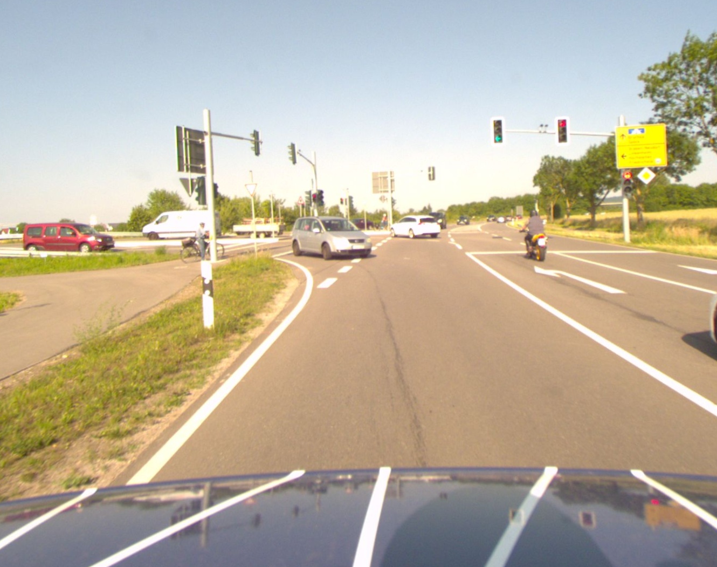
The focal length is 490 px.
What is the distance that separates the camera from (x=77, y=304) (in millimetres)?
12664

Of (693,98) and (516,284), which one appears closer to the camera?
(516,284)

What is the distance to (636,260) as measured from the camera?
51.8 feet

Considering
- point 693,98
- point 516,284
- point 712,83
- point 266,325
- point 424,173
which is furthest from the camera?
point 424,173

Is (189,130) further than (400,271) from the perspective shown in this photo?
Yes

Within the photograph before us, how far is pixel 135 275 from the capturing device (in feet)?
59.3

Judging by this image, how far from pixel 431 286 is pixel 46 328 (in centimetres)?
787

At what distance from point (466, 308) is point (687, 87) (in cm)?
3060

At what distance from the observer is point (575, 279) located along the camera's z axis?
38.2ft

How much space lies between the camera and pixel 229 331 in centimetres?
716

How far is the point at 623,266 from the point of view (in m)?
14.1

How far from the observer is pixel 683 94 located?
2641cm

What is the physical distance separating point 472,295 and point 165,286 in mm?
9219

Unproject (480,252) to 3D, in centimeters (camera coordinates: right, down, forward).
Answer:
(512, -132, 2012)

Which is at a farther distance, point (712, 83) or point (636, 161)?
point (712, 83)

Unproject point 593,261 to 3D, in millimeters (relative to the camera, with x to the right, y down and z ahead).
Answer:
(7750, -731, 15648)

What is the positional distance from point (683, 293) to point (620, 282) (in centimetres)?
157

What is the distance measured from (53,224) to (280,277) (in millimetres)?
20460

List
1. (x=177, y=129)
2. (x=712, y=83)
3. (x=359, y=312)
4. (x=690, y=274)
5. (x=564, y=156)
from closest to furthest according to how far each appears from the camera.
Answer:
(x=359, y=312) < (x=690, y=274) < (x=177, y=129) < (x=712, y=83) < (x=564, y=156)

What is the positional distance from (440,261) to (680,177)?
35337mm

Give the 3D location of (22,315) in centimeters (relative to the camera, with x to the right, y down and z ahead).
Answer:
(-756, 64, 1177)

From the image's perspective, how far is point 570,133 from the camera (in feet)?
74.5

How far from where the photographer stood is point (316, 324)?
793 centimetres
